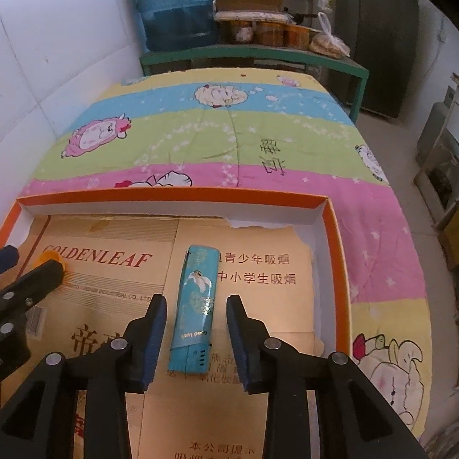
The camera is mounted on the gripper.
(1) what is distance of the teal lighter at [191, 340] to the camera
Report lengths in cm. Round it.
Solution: Around 12 centimeters.
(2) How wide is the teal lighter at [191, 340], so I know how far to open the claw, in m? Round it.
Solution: roughly 0.02 meters
